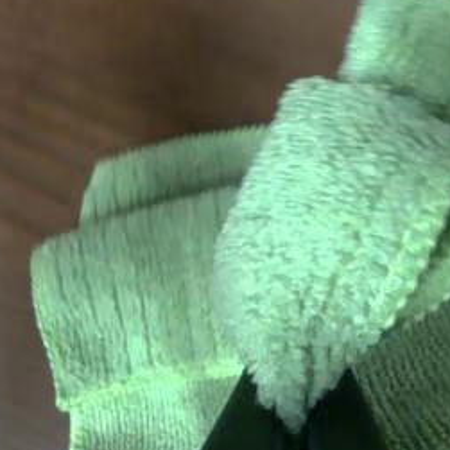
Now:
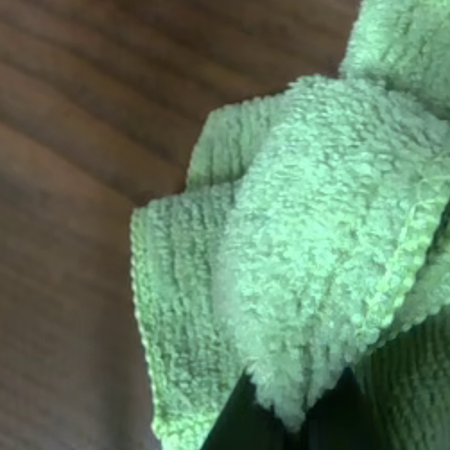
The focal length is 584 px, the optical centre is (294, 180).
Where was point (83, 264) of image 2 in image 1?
[4, 291]
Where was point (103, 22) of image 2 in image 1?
[10, 99]
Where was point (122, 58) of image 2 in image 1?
[27, 127]
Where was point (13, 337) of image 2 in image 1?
out of view
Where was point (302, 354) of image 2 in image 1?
moved
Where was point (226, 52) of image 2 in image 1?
[107, 115]
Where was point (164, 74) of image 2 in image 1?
[60, 137]
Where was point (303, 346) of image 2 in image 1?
moved
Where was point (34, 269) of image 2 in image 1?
out of view
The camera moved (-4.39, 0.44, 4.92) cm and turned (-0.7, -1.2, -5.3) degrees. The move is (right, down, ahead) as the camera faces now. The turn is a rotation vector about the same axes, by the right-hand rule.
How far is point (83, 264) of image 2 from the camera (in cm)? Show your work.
Match in image 1: (4, 291)
Lens distortion: small
Without the rotation = (4, 291) rotated by (0.7, 1.2, 5.3) degrees = (11, 256)
Disparity in x = 11 − 83 = -72 px
Pixels from centre = 11 − 294 = -283 px
Depth = (focal length × move right − pixels from centre × move ahead) / disparity = (584 × (-4.39) − (-283) × 4.92) / (-72) = (-2563.76 − (-1392.36)) / (-72) = -1171.4 / (-72) = 16.3 cm
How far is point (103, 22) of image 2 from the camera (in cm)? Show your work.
Match in image 1: (10, 99)
Lens distortion: small
Without the rotation = (10, 99) rotated by (0.7, 1.2, 5.3) degrees = (33, 67)
Disparity in x = 33 − 103 = -70 px
Pixels from centre = 33 − 294 = -261 px
Depth = (focal length × move right − pixels from centre × move ahead) / disparity = (584 × (-4.39) − (-261) × 4.92) / (-70) = (-2563.76 − (-1284.12)) / (-70) = -1279.64 / (-70) = 18.3 cm
